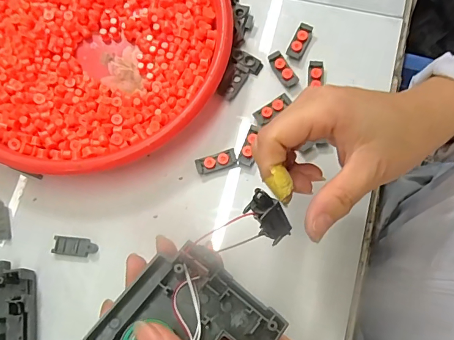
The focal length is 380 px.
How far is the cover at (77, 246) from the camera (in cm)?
31.2
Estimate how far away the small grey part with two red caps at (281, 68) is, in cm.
33.8
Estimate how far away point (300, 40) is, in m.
0.339
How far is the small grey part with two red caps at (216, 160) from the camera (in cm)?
32.3
